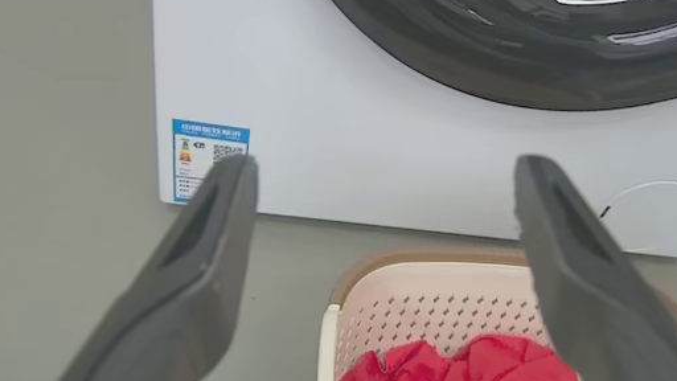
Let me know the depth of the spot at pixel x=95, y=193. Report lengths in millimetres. 731
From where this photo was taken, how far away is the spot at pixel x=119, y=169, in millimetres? 756
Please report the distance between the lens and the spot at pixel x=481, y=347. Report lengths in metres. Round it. 0.59
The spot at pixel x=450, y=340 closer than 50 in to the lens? yes
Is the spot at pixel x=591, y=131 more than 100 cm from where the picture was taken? no
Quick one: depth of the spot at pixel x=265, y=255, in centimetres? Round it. 70
